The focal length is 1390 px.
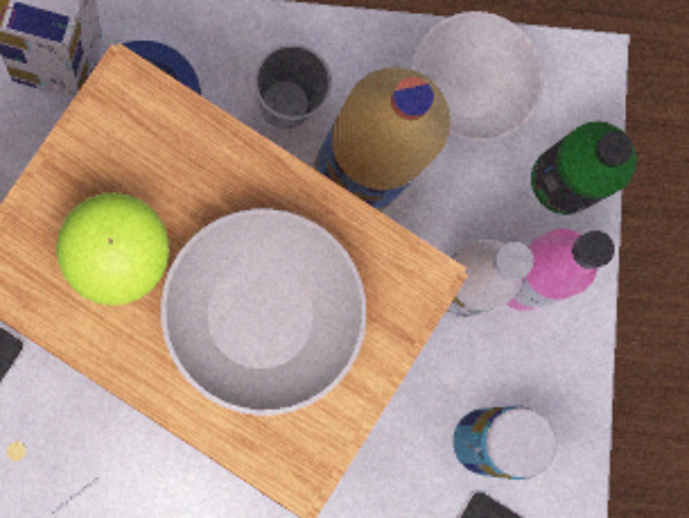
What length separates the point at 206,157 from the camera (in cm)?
90.9

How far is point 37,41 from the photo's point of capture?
1152mm

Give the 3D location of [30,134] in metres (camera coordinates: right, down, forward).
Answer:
(-0.304, -0.120, 1.322)

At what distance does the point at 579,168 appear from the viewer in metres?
1.260

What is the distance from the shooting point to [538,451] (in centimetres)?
119.7

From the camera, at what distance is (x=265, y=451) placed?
0.890 m

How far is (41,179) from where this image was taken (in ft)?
2.930

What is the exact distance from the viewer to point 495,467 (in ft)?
3.965

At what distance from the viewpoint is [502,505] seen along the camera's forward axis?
1.328 metres

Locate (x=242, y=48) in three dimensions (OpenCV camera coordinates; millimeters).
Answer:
(-100, -207, 1360)

